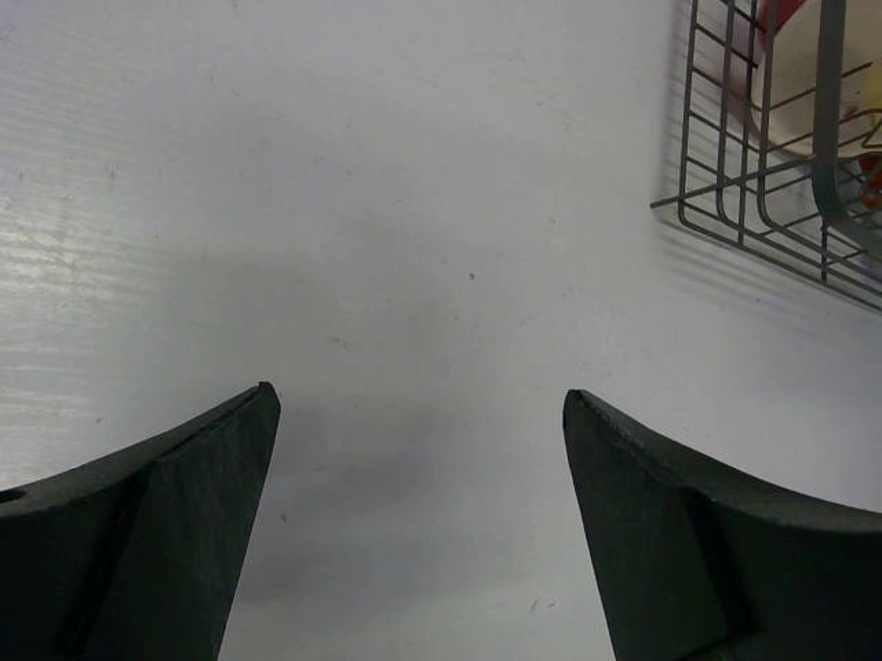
Q: Is the rack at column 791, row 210 further left than the gripper is? Return a boolean.
A: False
Q: How far is the rack from where the picture was taken, in cm? Roughly is fine.
A: 43 centimetres
